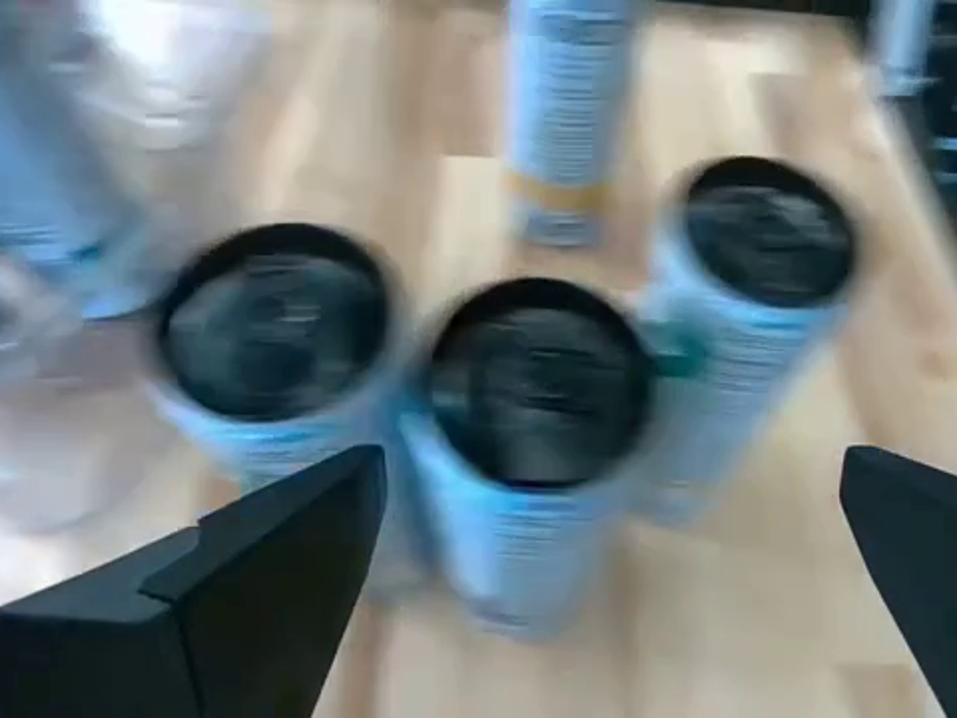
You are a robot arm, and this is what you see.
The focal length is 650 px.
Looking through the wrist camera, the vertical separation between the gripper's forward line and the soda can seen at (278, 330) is 0.6 in up.
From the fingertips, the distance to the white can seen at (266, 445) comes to 3.0 in.
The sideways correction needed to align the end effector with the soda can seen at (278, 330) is 2.9 in left.
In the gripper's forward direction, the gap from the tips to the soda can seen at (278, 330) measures 1.5 in.
